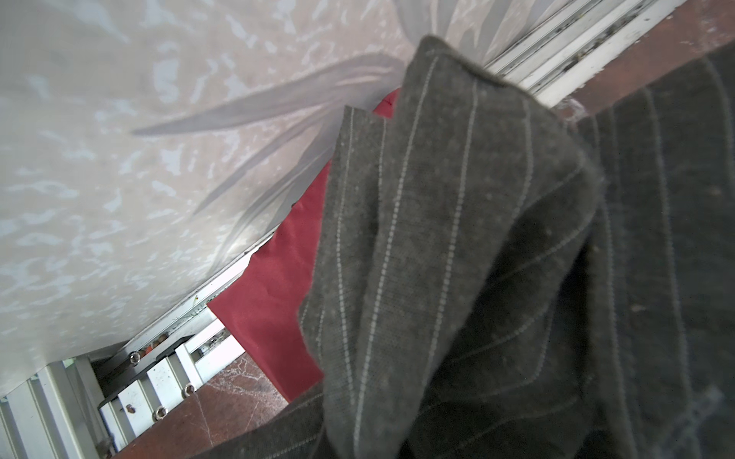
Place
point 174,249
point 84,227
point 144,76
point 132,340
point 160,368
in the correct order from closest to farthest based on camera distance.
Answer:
point 144,76
point 84,227
point 174,249
point 160,368
point 132,340

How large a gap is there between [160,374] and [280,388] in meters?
0.13

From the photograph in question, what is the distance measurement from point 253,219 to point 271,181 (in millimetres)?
44

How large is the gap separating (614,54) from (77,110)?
1.154ft

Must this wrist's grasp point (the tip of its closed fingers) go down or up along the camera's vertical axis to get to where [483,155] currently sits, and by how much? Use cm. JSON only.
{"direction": "up", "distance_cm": 6.6}

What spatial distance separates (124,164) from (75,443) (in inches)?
9.08

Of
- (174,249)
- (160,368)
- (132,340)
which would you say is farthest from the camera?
(132,340)

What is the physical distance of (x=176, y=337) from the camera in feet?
0.81

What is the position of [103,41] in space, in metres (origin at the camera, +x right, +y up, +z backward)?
(-0.088, 0.059, -0.086)

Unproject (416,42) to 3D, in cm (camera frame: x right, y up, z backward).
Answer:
(3.6, 12.3, -18.3)

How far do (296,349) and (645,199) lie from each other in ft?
0.59

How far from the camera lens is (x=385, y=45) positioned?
16.7 cm

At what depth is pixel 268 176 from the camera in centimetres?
19.7

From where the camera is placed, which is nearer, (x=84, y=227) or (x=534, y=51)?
(x=84, y=227)

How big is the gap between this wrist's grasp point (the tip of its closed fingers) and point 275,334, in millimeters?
105

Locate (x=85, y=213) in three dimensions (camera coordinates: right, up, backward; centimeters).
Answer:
(-14.2, 0.7, -13.0)

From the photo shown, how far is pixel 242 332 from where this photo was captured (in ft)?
0.59

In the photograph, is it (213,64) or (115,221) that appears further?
(115,221)

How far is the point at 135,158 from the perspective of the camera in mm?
124

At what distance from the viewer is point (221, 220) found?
0.20 meters

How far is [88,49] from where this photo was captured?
0.09m

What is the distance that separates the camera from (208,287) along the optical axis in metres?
0.26

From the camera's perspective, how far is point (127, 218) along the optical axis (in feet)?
0.49

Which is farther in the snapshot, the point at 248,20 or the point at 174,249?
the point at 174,249

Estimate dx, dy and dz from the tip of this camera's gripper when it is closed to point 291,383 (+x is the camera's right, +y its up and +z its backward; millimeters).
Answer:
(-49, -45, -77)

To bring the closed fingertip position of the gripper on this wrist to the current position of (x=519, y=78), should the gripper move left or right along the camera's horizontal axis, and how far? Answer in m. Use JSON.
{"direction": "right", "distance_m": 0.149}
